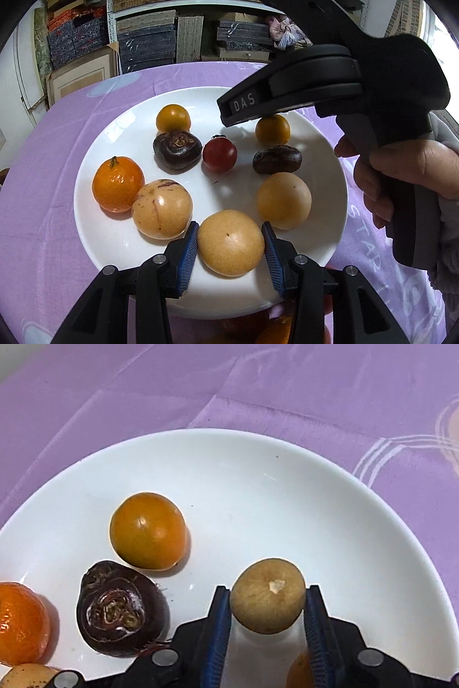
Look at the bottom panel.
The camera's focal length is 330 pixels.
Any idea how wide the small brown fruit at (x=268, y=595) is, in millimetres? 26 millimetres
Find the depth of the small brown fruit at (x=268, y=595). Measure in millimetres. 110 millimetres
